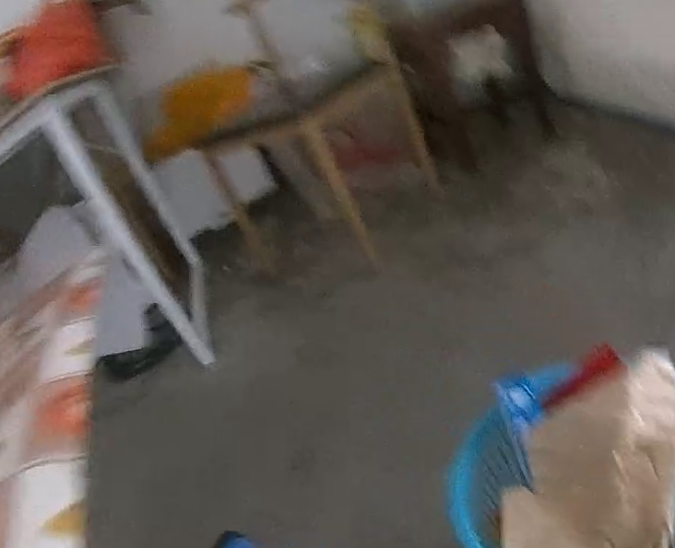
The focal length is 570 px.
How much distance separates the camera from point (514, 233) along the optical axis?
115.2cm

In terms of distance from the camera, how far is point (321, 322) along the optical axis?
1.21 metres

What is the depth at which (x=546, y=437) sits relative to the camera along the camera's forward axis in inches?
17.20

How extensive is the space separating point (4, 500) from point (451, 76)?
1322 mm

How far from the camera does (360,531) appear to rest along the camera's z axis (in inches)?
28.25

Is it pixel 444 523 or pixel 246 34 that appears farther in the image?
pixel 246 34

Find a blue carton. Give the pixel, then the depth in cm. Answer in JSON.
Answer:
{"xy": [516, 409], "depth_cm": 45.8}

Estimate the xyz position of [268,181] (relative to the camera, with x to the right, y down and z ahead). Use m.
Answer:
(-0.244, -0.320, 1.949)

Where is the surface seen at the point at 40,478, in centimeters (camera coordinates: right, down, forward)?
(-18.4, 10.7, 29.0)

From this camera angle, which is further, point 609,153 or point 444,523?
point 609,153

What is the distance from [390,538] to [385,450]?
0.16 metres

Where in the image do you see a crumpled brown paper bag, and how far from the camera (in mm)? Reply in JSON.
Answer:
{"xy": [613, 483], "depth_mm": 373}

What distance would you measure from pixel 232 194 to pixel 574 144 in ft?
2.91

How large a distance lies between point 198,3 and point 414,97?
48.91 inches

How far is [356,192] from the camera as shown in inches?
64.70

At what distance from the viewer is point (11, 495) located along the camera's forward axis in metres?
0.28

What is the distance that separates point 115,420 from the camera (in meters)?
1.32

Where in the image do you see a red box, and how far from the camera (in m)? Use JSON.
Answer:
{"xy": [581, 372], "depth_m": 0.453}

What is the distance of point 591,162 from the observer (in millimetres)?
1282

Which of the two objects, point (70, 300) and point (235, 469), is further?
point (235, 469)

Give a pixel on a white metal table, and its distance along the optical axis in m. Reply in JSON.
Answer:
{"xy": [96, 201], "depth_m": 1.084}
